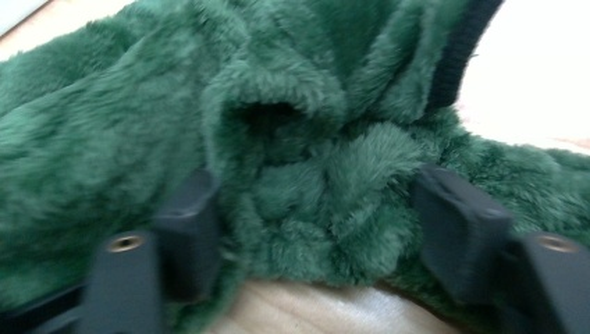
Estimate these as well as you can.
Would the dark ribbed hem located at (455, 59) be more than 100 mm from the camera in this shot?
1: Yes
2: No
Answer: 2
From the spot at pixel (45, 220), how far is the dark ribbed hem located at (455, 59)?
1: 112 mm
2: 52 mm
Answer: 1
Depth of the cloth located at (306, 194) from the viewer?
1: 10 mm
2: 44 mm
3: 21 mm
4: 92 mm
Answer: 4
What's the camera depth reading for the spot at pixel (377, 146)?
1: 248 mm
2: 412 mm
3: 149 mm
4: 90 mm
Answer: 4
